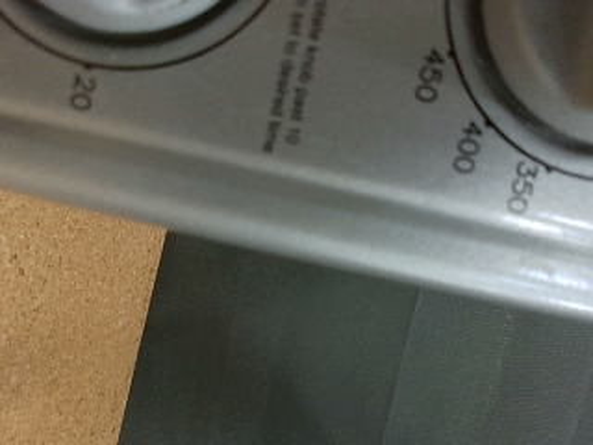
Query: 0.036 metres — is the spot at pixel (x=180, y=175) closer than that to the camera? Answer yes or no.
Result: no
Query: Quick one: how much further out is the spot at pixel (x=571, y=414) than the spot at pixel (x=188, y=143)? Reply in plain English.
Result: Something like 0.323 metres.
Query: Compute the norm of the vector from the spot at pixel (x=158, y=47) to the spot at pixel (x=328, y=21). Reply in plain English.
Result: Approximately 0.021 metres.
